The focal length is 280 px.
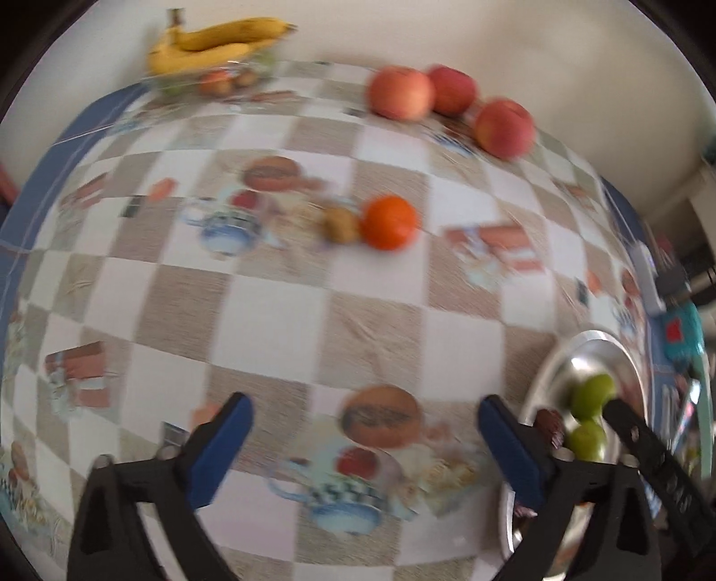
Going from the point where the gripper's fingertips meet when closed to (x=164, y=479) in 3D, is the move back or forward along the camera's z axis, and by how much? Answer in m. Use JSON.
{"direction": "back", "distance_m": 0.081}

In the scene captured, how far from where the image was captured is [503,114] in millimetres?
206

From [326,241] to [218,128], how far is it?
18.4 centimetres

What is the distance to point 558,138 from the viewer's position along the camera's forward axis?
0.32 meters

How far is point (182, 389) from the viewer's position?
138 millimetres

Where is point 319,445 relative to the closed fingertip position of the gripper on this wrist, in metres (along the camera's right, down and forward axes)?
(-0.024, 0.041, 0.014)

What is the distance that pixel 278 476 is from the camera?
133mm

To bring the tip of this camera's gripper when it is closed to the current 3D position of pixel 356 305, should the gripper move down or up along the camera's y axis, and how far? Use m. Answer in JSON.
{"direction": "up", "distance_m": 0.041}

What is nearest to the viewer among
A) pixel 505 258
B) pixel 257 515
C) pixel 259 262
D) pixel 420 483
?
pixel 257 515

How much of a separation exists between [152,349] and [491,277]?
25.0 centimetres

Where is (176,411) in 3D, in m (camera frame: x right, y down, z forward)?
(-0.114, 0.059, 0.133)

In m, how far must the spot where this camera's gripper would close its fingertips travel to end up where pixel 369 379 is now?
0.03

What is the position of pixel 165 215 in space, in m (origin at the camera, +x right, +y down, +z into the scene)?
(-0.158, -0.080, 0.168)

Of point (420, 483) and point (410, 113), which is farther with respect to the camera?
point (410, 113)

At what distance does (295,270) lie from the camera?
6.86 inches

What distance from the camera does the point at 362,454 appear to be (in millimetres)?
147

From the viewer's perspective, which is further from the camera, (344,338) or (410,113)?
(410,113)

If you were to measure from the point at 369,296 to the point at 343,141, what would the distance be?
0.15 meters

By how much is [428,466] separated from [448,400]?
45 millimetres

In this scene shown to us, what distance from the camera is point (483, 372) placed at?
175mm

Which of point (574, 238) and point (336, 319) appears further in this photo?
point (574, 238)

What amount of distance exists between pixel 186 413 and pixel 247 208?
0.15 meters

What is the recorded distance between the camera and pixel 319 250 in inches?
7.13

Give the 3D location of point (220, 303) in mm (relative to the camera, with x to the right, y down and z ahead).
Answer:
(-90, -7, 159)

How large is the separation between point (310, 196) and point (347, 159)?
0.05m

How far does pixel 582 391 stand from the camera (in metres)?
0.17

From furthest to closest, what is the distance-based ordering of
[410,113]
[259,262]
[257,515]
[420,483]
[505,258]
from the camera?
[410,113] → [505,258] → [259,262] → [420,483] → [257,515]
